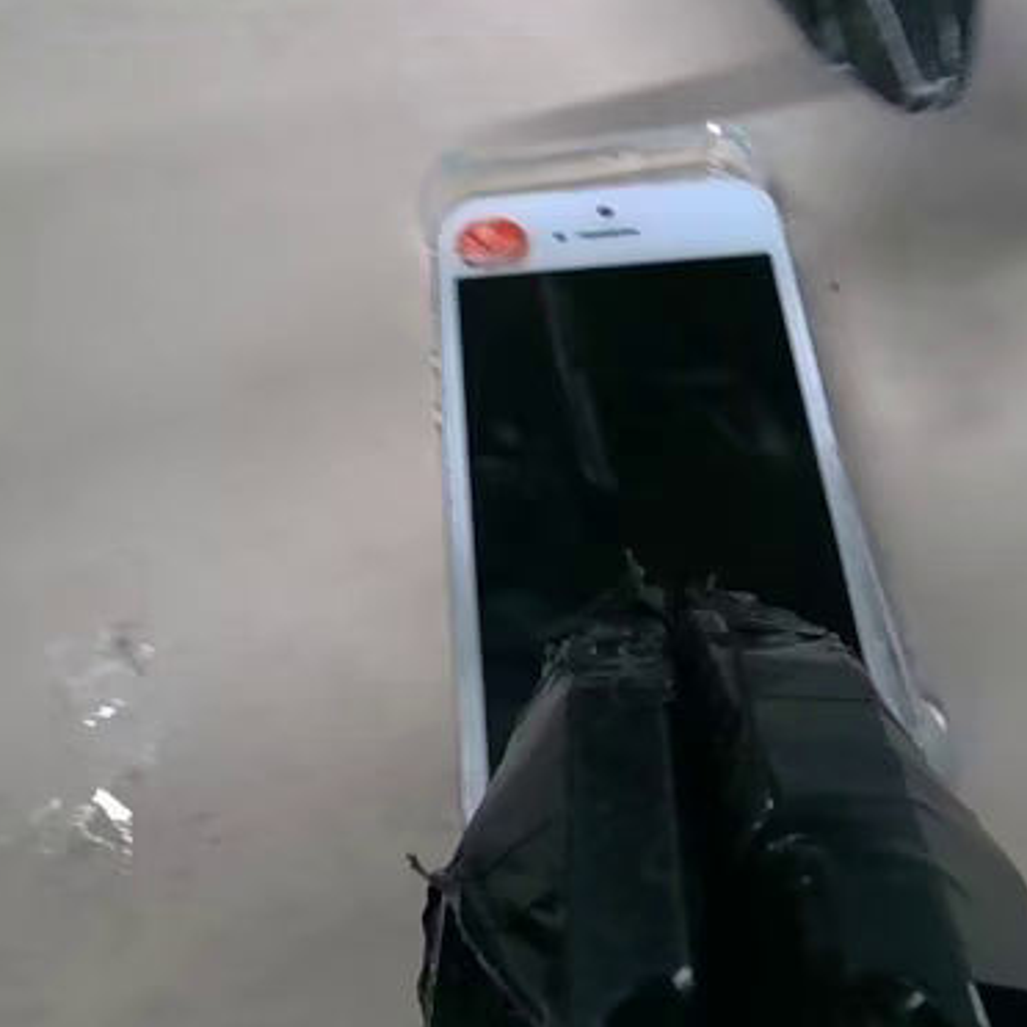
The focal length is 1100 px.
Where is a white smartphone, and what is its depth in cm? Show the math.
Position in the image: (633, 398)
Endpoints: (449, 511), (834, 438)
Size in pixels = sqrt((834 - 449)^2 + (511 - 438)^2) = 392 px
True size: about 5.9 cm
Depth = focal length * true size / size in pixels = 1100 * 5.9 / 392 = 16.6 cm
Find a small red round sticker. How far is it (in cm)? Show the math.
Position in the image: (498, 238)
Endpoints: (456, 241), (528, 241)
Size in pixels = 528 - 456 = 72 px
True size: about 1.2 cm
Depth = focal length * true size / size in pixels = 1100 * 1.2 / 72 = 18.3 cm
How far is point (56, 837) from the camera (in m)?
0.14
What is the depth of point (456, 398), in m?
0.17
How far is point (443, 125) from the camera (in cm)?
19.3
